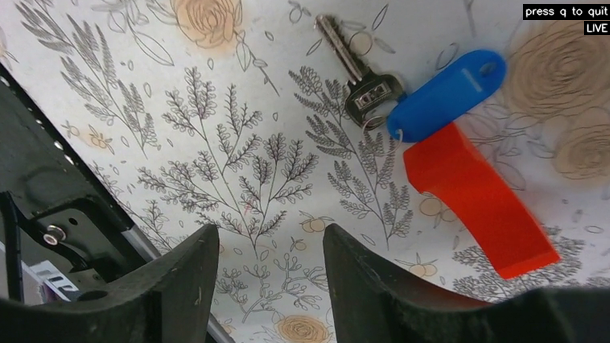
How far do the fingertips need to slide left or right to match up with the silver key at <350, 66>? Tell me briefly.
Close to 33 mm right.

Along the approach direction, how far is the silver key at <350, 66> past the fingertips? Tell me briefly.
Approximately 48 mm.

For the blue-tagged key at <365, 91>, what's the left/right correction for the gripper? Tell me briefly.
41 mm right.

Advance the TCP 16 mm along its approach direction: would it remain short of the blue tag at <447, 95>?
Yes

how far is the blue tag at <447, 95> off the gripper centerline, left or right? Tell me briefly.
For the blue tag at <447, 95>: 71 mm right.

